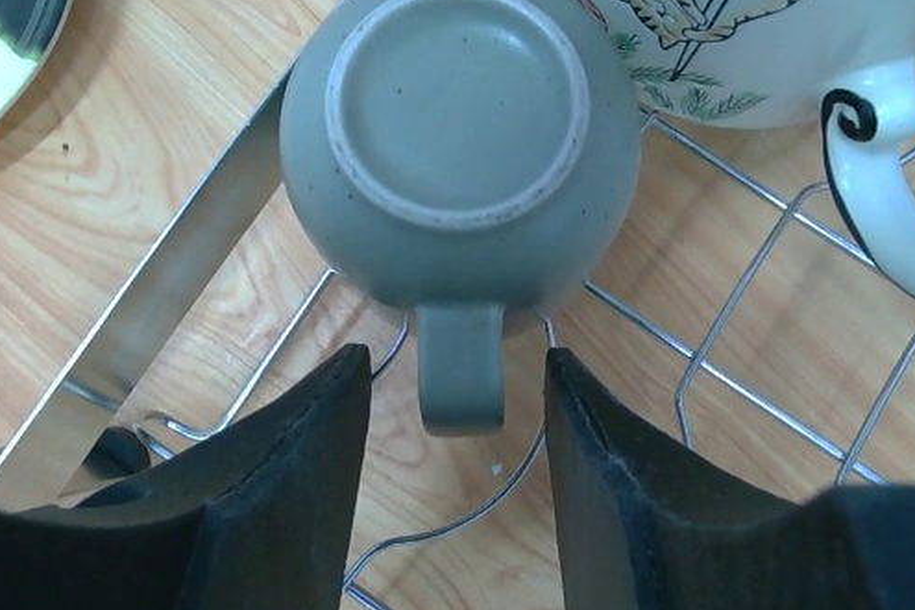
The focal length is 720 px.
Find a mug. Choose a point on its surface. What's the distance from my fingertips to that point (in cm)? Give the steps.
Where the fingertips would meet: pixel (454, 365), depth ≈ 14.9 cm
Mug: pixel (461, 128), depth ≈ 10.6 cm
Ahead = object depth − fingertip depth = 10.6 − 14.9 = -4.3 cm
Right of the fingertips ≈ 0.3 cm
Down from the fingertips ≈ -4.0 cm
Distance = √(ahead² + right² + down²) = √((-4.3)² + 0.3² + (-4.0)²) = 5.9 cm
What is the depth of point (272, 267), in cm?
21.0
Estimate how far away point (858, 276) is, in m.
0.208
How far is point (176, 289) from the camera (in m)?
0.149
